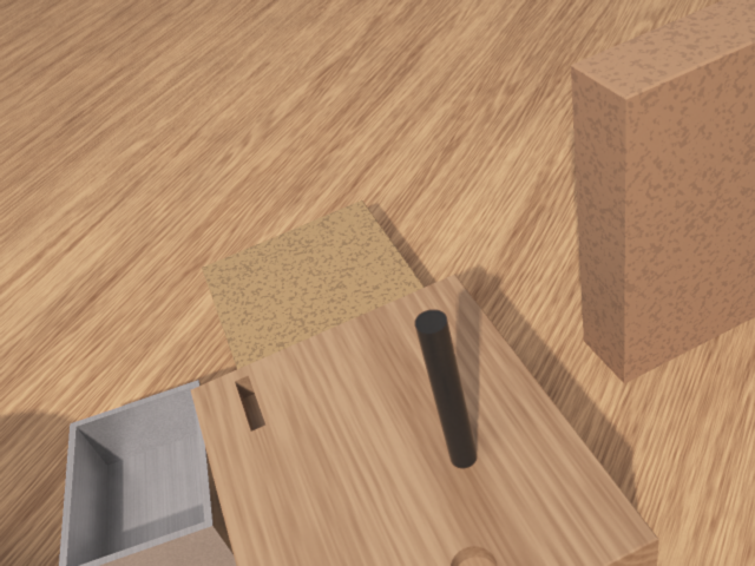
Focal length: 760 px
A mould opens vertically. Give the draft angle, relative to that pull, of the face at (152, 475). Approx. 90°
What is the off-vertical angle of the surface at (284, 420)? Approx. 90°
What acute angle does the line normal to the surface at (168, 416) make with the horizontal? Approx. 0°
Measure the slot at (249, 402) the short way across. Approx. 0.6 cm
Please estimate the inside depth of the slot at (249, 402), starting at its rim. Approx. 1.1 cm
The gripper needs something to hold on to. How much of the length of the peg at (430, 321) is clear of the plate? Approx. 6.6 cm
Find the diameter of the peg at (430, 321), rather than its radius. Approx. 0.9 cm
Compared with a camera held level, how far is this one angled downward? Approx. 42°
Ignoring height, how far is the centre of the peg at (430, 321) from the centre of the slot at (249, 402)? Approx. 8.7 cm
